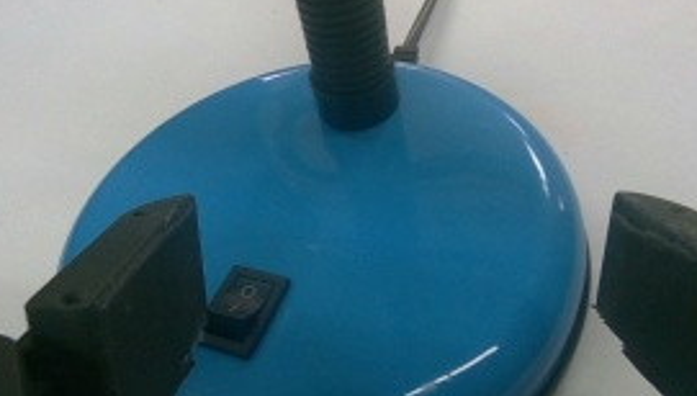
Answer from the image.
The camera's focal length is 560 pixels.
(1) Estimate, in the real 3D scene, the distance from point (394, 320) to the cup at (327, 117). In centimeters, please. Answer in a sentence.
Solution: I don't see any cup in this image.
(2) Estimate how far from the lens point (628, 111) is. In centimeters, please. Answer in a sentence.
Solution: The camera is 18.8cm from point (628, 111).
(3) Quick one: depth of the black rocker switch? In centimeters, please. Answer in a sentence.
Solution: That's 12.5cm.
